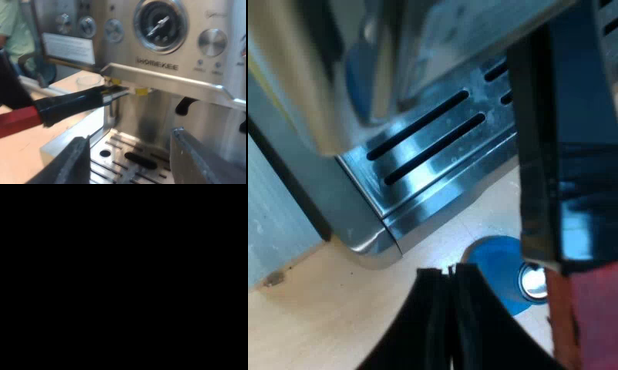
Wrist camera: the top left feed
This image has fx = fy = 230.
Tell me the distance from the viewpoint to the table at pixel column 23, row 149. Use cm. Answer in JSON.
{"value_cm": 48.2}

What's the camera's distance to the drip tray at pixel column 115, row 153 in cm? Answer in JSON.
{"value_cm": 38.4}

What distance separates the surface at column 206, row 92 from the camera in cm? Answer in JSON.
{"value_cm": 18.8}

